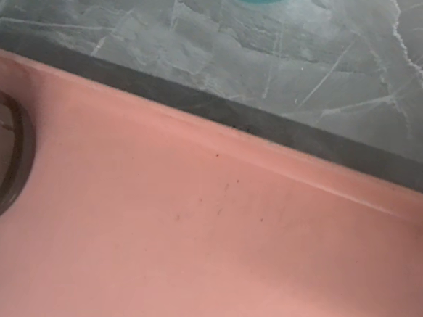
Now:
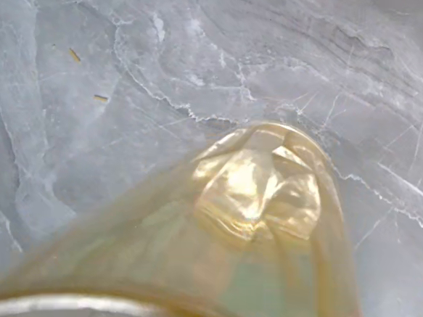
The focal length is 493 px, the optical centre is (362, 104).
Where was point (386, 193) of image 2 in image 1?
out of view
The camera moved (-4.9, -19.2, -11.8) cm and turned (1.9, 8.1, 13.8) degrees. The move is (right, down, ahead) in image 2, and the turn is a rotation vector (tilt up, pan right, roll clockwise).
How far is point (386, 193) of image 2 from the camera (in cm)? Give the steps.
In image 1: out of view, so can't triangulate
Depth by eye ≈ 34.9 cm
